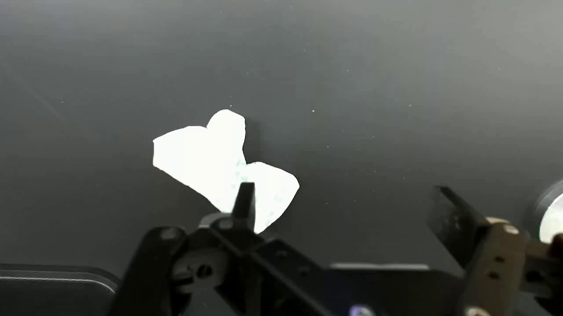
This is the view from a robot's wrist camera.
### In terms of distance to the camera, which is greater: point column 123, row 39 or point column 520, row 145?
point column 520, row 145

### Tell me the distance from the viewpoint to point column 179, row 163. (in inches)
19.0

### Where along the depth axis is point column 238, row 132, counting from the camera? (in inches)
18.3

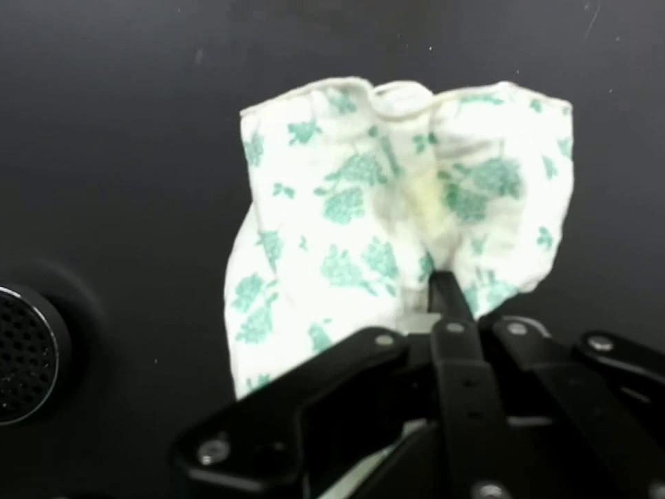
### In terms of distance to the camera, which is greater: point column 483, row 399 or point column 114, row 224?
point column 114, row 224

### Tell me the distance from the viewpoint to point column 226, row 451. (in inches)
3.4

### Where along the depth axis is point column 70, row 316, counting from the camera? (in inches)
14.3

